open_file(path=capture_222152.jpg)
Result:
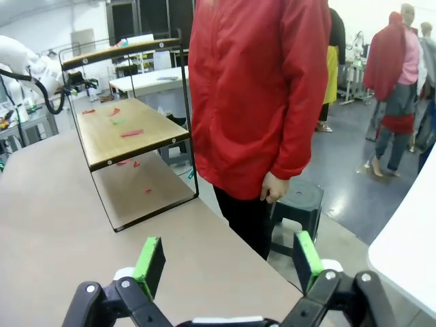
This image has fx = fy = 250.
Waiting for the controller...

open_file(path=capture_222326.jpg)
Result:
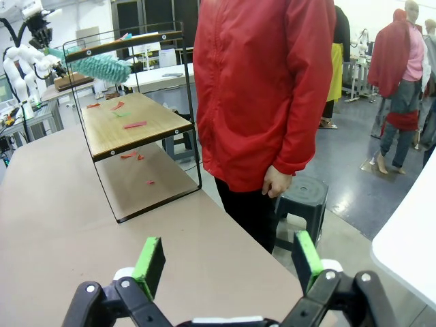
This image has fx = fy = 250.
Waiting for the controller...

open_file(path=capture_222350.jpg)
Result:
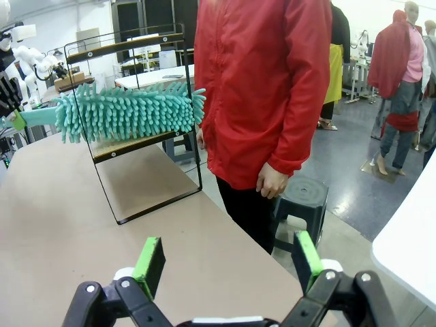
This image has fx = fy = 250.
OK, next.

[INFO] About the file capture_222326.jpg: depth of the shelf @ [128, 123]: 51.3 cm.
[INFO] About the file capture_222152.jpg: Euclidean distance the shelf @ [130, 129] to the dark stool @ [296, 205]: 94.1 cm.
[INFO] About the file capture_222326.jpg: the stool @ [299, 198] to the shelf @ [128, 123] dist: 95.9 cm.
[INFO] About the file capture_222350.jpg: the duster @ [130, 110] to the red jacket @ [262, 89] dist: 31.5 cm.
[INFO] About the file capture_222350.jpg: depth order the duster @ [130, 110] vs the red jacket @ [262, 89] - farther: The red jacket.
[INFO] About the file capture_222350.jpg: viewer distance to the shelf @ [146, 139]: 44.1 cm.
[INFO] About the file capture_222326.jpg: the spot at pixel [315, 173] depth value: 210.2 cm.
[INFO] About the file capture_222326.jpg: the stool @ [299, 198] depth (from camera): 120.7 cm.
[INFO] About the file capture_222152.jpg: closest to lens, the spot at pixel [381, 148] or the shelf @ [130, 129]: The shelf @ [130, 129].
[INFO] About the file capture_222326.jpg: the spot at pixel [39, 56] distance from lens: 177.8 cm.
